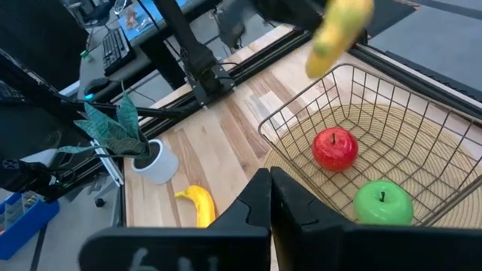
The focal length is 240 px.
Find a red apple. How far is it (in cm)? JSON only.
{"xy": [335, 145], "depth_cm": 43.7}
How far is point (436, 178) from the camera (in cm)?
40.6
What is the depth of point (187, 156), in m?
0.684
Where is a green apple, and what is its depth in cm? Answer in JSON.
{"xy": [382, 202], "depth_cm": 35.2}
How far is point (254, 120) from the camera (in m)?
0.659
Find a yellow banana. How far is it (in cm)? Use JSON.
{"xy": [194, 193], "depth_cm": 55.6}
